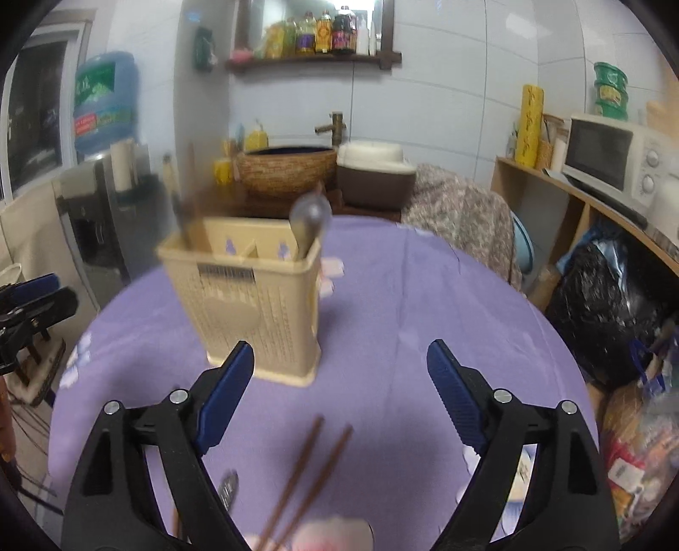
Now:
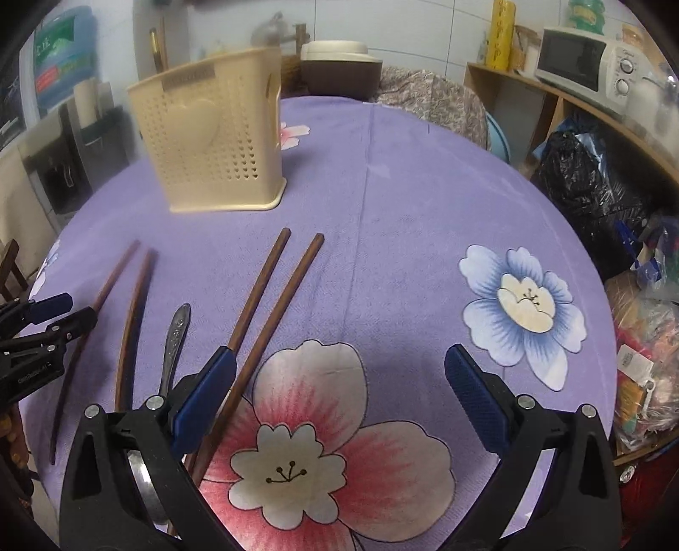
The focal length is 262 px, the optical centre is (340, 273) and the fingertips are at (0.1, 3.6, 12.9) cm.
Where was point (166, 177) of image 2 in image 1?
[204, 335]
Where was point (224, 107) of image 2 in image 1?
[265, 307]
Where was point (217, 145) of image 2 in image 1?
[257, 331]
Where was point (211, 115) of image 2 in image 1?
[252, 311]
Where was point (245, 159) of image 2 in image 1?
[283, 344]
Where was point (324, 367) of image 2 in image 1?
[344, 534]
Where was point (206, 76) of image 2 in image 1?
[245, 276]
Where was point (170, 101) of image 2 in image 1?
[207, 285]
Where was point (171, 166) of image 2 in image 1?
[209, 330]
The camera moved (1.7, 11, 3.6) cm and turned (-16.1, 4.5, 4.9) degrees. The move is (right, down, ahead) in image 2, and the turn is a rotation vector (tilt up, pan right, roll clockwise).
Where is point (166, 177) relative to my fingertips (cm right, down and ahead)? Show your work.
Same point in image 1: (204, 335)
Lens distortion: too large to triangulate
Depth by eye ≈ 21.2 cm
Right of the camera ≈ -18.0 cm
Down from the camera ≈ -9.9 cm
From the fingertips = (right, down, depth) − fingertips = (-18.0, -9.9, 21.2) − (0.1, 3.6, 12.9) = (-18.1, -13.5, 8.3) cm
Is that point where the fingertips would close? no
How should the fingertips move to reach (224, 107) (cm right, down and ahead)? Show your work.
Same point in image 1: (265, 307)
Lens distortion: too large to triangulate
Depth by eye ≈ 16.2 cm
Right of the camera ≈ -9.2 cm
Down from the camera ≈ -13.2 cm
From the fingertips = (right, down, depth) − fingertips = (-9.2, -13.2, 16.2) − (0.1, 3.6, 12.9) = (-9.3, -16.8, 3.3) cm
Is that point where the fingertips would close? no
